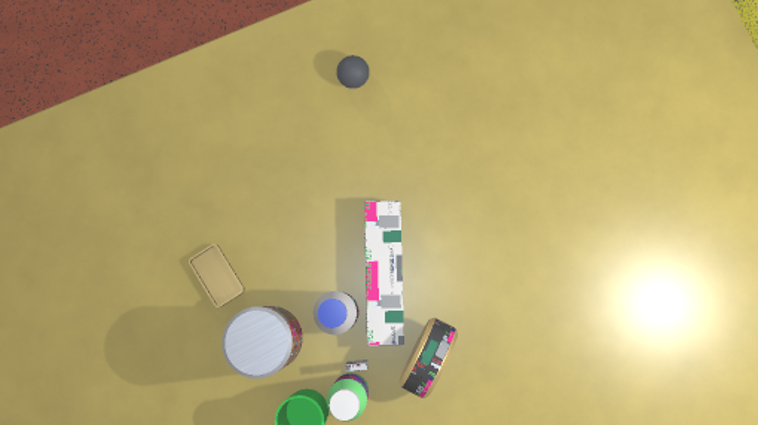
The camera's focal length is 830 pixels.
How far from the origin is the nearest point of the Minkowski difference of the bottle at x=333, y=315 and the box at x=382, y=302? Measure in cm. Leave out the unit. 0.9
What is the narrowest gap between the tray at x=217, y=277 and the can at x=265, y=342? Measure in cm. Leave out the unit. 2.5
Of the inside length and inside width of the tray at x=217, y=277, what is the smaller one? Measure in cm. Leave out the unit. 3.5
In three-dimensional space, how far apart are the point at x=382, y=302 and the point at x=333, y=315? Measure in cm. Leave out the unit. 9.9
